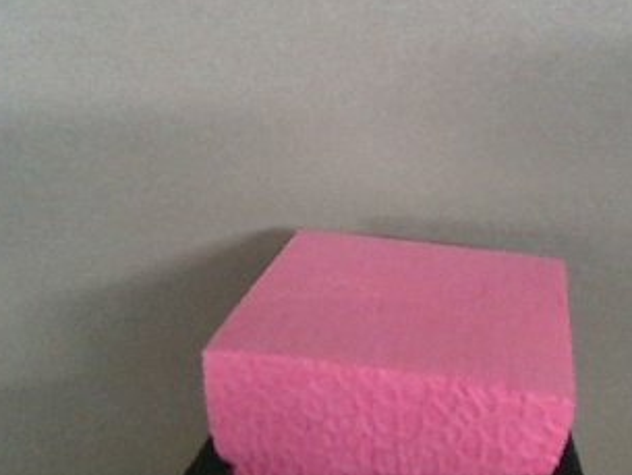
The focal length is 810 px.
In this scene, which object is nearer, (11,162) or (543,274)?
(543,274)

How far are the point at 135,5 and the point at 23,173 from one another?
0.154ft

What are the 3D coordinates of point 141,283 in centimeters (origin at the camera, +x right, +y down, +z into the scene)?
(-4.1, 1.1, 20.5)

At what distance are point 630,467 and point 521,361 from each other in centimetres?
11.5

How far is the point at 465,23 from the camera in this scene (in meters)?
0.188

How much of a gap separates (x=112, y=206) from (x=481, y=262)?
9.0 centimetres

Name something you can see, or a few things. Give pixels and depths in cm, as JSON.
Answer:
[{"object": "pink block", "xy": [392, 378], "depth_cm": 12.3}]

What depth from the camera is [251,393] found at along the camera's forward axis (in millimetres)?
130

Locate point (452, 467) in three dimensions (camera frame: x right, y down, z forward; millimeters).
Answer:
(22, 36, 127)

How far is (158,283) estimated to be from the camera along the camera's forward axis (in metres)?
0.205

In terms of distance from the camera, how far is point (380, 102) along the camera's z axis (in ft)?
0.634

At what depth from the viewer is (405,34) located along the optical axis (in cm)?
18.9

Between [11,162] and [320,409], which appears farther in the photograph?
[11,162]

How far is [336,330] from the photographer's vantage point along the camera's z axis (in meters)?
0.135

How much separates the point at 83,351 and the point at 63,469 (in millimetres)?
32

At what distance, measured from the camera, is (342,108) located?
19.4 centimetres

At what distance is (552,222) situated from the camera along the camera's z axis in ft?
0.658

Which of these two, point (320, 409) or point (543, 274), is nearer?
point (320, 409)
